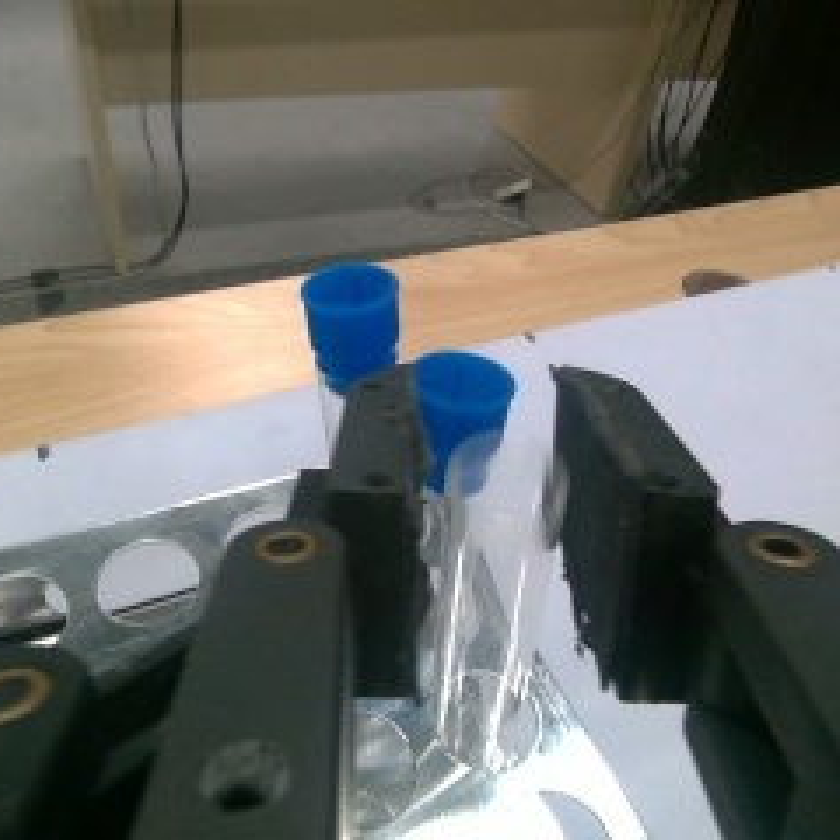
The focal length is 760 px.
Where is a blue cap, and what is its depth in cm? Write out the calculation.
Location: (351, 292)
Endpoints: (310, 335), (395, 318)
Size in pixels = sqrt((395 - 310)^2 + (335 - 318)^2) = 87 px
Actual size ≈ 1.3 cm
Distance = focal length * actual size / size in pixels = 760 * 1.3 / 87 = 11.4 cm
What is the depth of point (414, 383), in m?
0.103
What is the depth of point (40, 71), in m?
2.223
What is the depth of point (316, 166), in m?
1.935
